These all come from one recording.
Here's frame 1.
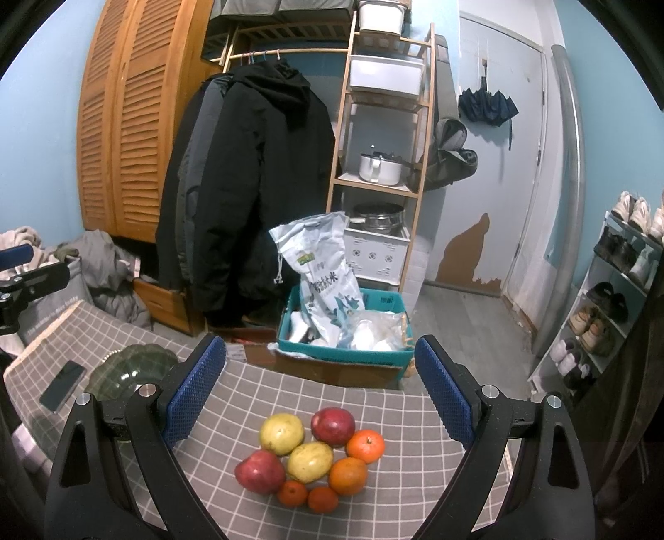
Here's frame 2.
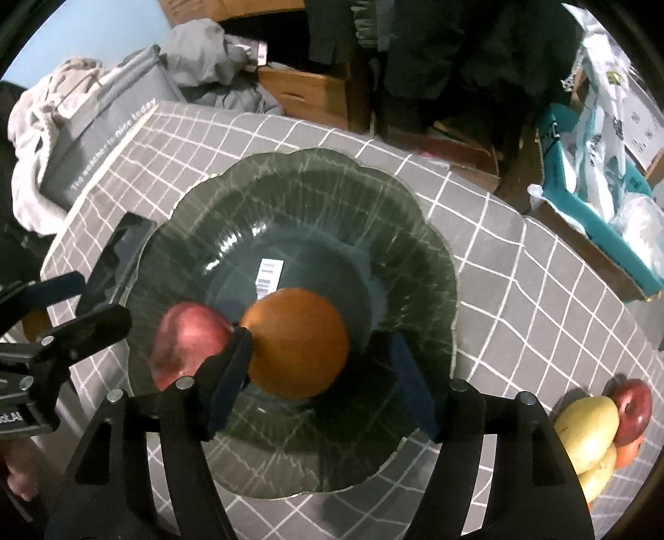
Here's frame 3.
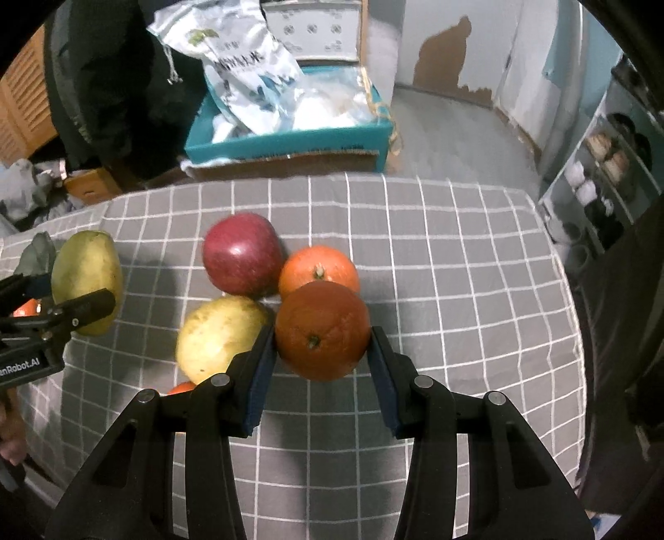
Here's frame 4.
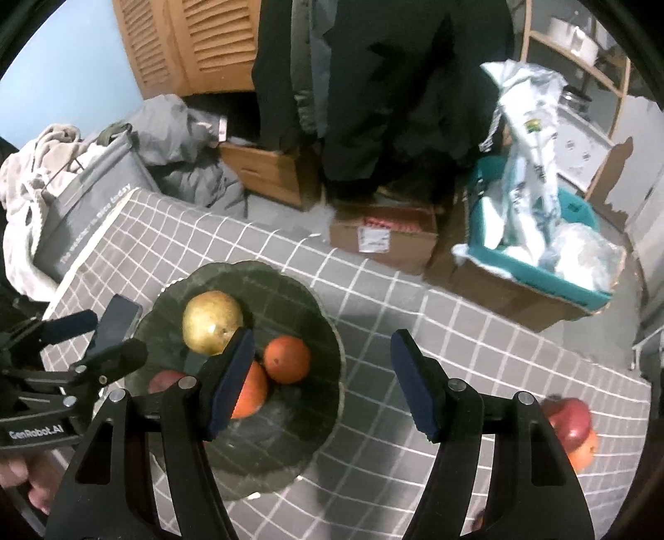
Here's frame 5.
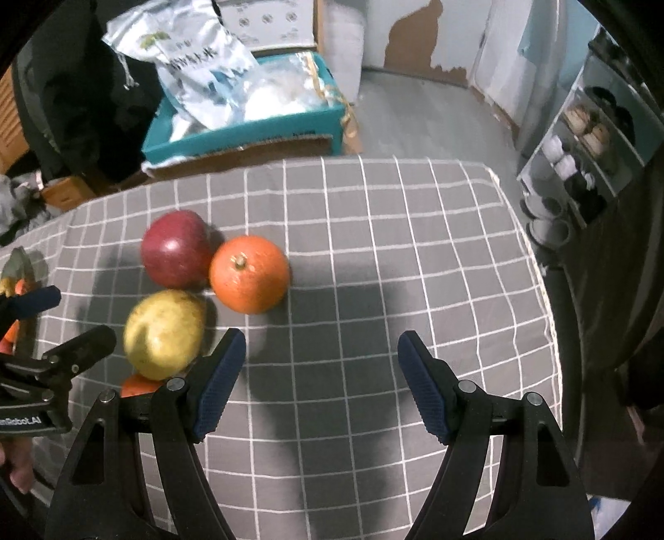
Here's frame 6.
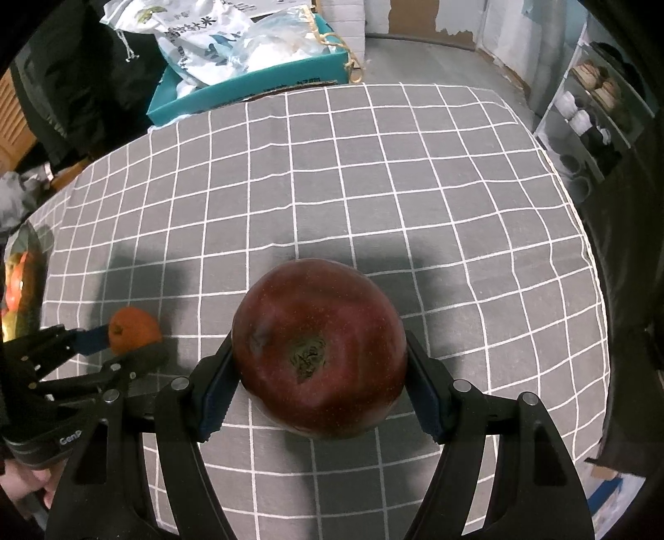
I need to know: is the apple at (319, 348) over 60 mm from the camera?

yes

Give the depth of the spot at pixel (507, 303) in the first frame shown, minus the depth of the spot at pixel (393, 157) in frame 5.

1237 mm

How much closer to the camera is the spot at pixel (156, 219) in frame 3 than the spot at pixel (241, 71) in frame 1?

296 mm

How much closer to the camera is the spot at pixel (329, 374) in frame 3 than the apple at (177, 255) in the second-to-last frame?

68 mm

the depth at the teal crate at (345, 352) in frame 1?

598 mm

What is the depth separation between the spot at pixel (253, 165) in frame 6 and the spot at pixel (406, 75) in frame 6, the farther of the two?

607 mm

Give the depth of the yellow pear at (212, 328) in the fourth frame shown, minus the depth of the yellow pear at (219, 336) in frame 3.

61 mm

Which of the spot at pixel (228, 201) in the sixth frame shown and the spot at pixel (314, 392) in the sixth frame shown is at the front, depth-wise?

the spot at pixel (314, 392) in the sixth frame shown

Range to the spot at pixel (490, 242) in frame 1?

1478 mm

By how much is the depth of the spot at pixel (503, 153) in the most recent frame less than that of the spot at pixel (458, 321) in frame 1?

1155 mm

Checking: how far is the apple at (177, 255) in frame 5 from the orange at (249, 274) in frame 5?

58 mm

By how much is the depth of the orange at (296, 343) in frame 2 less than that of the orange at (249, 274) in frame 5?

54 mm

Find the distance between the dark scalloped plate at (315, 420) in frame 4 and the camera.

211 mm

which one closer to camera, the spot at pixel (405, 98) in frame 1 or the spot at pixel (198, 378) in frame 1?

the spot at pixel (198, 378) in frame 1

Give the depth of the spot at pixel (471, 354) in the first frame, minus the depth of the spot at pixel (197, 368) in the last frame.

1001 mm

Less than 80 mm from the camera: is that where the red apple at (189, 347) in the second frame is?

no

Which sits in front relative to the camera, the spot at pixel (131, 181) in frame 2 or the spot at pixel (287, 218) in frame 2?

the spot at pixel (287, 218) in frame 2

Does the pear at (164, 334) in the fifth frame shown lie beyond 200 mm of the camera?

no

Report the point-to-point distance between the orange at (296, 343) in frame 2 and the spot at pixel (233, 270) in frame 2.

114 mm

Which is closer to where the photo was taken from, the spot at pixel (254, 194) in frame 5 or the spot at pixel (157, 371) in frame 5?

the spot at pixel (157, 371) in frame 5

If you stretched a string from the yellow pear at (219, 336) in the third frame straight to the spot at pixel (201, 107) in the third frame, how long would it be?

468 mm

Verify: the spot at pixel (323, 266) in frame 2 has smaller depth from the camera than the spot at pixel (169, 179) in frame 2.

yes

